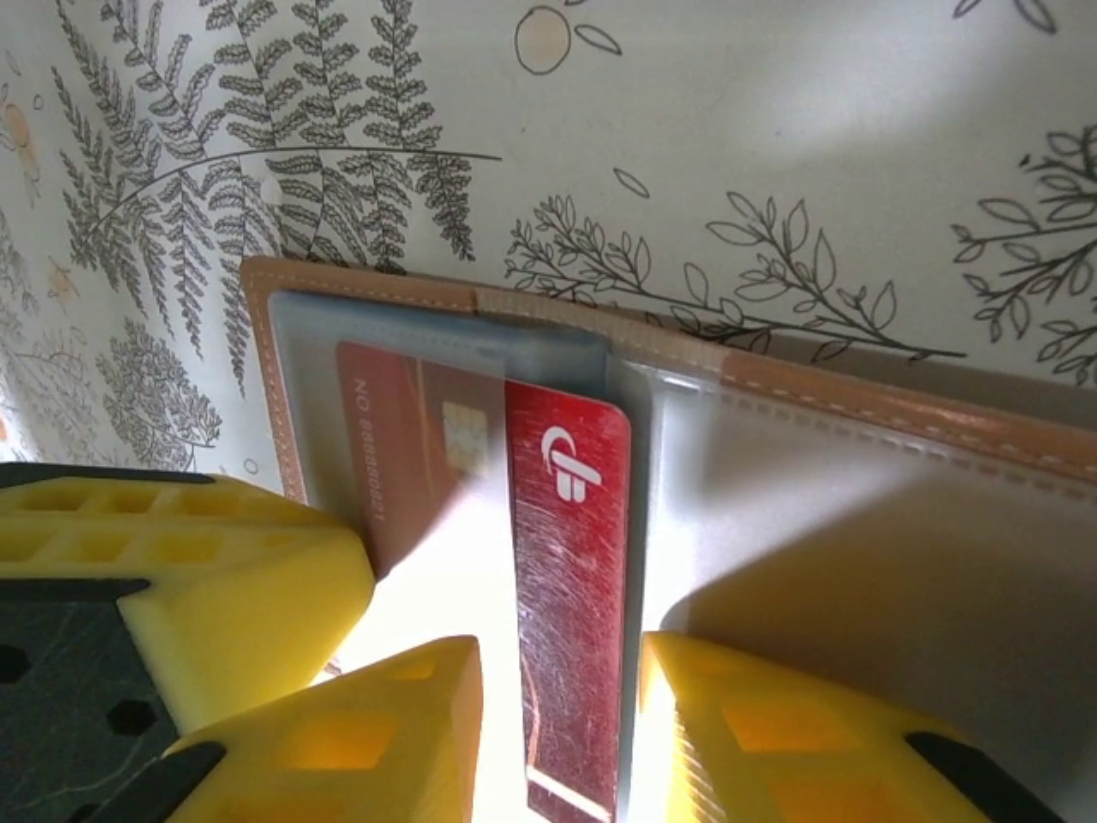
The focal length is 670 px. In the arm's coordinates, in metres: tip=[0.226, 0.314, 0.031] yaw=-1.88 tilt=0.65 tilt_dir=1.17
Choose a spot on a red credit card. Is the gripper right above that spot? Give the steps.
Red credit card: at (569, 441)
Spot straight below the gripper: (598, 630)
Error right in the picture ≈ -0.004 m
Error up in the picture ≈ 0.030 m
Picture right, in the arm's axes = (cos(yaw), sin(yaw)) = (cos(-1.88), sin(-1.88)) = (-0.304, -0.953)
Picture up, in the arm's axes = (-sin(yaw), cos(yaw)) = (0.953, -0.304)
Move = error right · picture right + error up · picture up = -0.004 · (-0.304, -0.953) + 0.030 · (0.953, -0.304) = (0.030, -0.005) m
New position = tip + move = (0.226, 0.314) + (0.030, -0.005) = (0.256, 0.309) m
Length of the move = √(0.030² + (-0.005)²) = 0.030 m
Lined up (within 0.02 m)? 0.030 ≥ 0.02, so no
